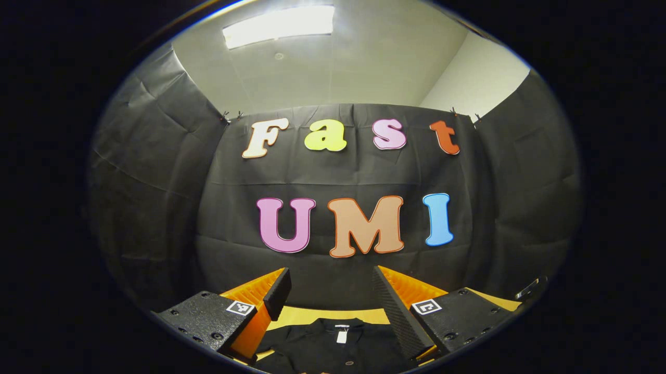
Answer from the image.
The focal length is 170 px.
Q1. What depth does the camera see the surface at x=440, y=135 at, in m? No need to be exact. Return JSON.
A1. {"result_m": 0.70}

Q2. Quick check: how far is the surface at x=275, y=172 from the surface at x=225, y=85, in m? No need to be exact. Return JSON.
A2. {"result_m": 2.17}

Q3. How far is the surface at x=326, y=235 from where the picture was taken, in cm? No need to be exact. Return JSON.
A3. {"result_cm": 68}

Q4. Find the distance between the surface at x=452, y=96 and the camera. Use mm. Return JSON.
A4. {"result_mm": 1089}

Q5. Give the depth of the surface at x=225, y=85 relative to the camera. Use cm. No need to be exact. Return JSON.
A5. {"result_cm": 153}

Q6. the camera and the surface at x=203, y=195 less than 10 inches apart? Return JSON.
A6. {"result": false}

